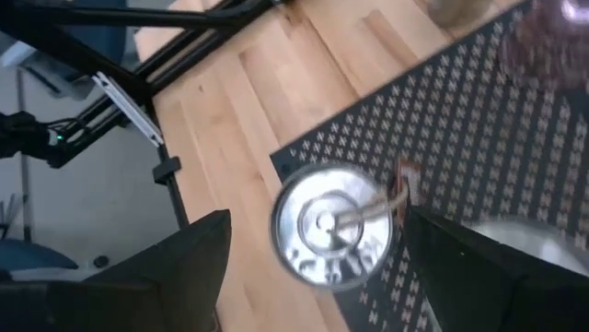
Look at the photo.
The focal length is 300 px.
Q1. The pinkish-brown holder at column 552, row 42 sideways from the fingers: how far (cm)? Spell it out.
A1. Eighteen centimetres right.

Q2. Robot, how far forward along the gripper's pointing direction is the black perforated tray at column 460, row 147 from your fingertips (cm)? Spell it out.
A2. Fourteen centimetres.

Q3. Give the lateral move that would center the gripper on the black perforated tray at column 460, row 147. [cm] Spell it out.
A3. Thirteen centimetres right.

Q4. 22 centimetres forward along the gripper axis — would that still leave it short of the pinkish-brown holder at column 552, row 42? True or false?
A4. False.

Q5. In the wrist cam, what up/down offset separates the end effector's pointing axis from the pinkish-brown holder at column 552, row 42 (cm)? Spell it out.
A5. Seven centimetres up.

